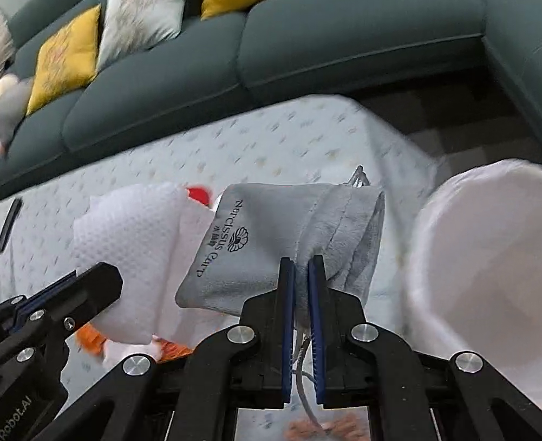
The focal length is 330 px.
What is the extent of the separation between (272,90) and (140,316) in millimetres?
790

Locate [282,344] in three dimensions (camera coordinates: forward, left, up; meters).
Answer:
(0.081, -0.003, -0.032)

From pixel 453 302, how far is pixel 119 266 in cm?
42.8

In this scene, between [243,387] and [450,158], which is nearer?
[243,387]

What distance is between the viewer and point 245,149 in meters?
0.466

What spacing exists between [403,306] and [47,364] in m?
0.265

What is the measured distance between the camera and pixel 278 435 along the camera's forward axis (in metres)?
0.248

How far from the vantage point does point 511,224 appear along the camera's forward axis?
1.061 feet

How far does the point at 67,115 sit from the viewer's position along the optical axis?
1026mm

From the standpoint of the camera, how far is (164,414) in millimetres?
69

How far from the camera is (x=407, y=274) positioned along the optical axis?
259 mm

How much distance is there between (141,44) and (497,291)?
1231 mm

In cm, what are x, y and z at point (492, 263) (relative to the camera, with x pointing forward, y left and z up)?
(38.6, -30.2, -6.7)

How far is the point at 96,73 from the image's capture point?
111.5 cm

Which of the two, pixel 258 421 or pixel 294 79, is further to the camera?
pixel 294 79

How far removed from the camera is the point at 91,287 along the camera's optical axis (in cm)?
12.7

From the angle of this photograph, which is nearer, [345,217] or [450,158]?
[345,217]

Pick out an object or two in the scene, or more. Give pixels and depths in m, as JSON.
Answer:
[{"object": "white bag", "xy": [527, 277], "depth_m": 0.359}]
